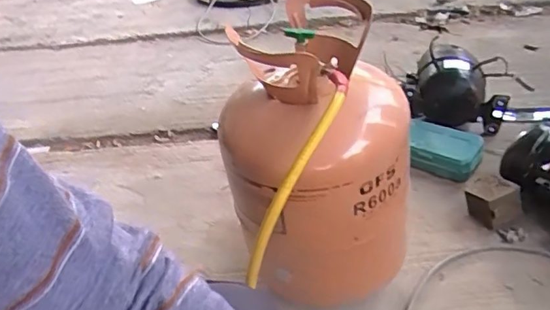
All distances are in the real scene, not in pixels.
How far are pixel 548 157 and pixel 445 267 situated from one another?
24.4cm

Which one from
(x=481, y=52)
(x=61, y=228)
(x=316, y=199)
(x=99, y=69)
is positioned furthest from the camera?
(x=99, y=69)

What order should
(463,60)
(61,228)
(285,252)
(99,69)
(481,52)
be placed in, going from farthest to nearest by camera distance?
1. (99,69)
2. (481,52)
3. (463,60)
4. (285,252)
5. (61,228)

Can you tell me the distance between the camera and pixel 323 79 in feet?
1.905

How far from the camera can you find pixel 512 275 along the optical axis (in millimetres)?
750

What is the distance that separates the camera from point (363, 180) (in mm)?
570

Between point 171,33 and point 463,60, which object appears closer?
point 463,60

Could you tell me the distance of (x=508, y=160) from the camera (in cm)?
84.1

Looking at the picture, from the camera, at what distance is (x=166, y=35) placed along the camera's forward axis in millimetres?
1711

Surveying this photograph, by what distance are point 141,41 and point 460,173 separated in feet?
3.937

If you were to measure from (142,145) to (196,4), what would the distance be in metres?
0.869

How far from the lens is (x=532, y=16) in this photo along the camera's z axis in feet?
4.872

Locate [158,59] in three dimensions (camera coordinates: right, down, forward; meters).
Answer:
(-0.364, -0.297, 1.613)

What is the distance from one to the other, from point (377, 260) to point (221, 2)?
4.554 feet

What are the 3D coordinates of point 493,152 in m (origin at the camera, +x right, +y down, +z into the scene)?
(0.425, -0.006, 0.991)

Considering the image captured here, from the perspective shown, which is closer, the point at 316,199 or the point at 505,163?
the point at 316,199

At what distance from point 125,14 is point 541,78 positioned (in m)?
1.504

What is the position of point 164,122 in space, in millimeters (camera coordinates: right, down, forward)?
(-264, -77, 1235)

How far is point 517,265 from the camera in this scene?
76.4 centimetres

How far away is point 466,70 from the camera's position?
1012 millimetres

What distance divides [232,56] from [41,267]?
128.2cm

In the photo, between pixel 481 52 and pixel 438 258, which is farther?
pixel 481 52

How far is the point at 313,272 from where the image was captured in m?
0.675
